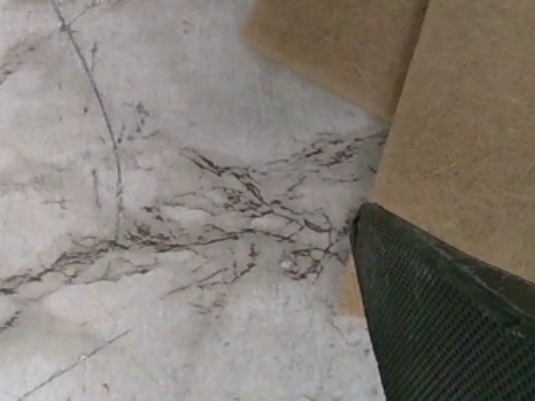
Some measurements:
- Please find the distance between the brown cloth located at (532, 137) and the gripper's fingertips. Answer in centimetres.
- around 17.0cm
